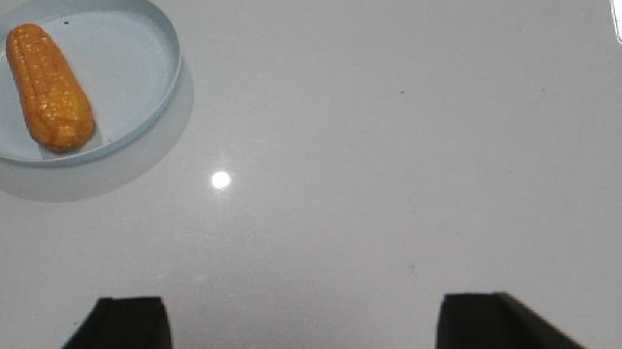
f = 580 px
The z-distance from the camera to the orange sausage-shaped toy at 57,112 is four hundred twenty millimetres.
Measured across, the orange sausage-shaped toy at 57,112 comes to forty-two millimetres.
